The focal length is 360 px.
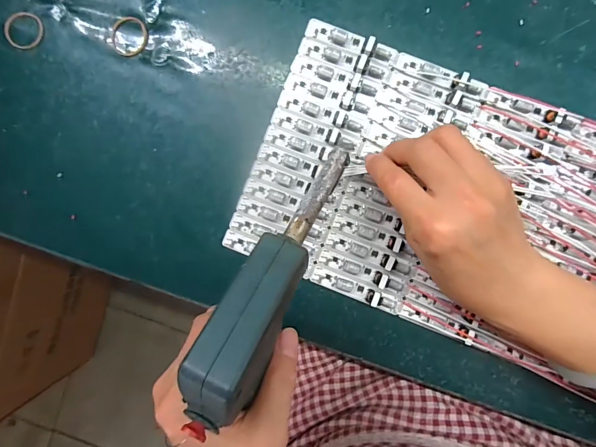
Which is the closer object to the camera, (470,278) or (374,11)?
(470,278)

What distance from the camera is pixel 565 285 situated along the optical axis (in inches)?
9.37

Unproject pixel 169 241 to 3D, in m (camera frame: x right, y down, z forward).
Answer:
(-0.105, 0.014, 0.303)

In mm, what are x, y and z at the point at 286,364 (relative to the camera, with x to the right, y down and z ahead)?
(-7, 82, 219)

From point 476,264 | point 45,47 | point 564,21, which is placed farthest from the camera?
point 45,47

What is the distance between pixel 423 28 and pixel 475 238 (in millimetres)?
175

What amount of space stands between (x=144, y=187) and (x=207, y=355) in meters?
0.189

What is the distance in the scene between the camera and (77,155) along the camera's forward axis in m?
0.301

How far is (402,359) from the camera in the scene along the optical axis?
0.297 metres

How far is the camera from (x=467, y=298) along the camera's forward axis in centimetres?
23.4

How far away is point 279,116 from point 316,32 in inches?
2.80

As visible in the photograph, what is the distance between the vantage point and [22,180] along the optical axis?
305 mm

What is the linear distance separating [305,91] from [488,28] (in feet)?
0.491

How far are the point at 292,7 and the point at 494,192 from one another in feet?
0.677

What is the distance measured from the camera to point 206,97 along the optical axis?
0.291 metres

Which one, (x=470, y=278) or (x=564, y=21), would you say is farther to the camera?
(x=564, y=21)

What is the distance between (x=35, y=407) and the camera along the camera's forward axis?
44.34 inches

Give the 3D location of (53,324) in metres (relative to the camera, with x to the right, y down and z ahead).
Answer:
(-0.580, 0.238, 0.889)

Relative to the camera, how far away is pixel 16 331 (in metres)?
0.780

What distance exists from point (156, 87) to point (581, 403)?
16.44 inches

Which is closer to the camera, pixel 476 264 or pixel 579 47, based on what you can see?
pixel 476 264

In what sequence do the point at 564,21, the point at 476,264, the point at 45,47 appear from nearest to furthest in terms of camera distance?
the point at 476,264 < the point at 564,21 < the point at 45,47

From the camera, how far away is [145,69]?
29.1 cm
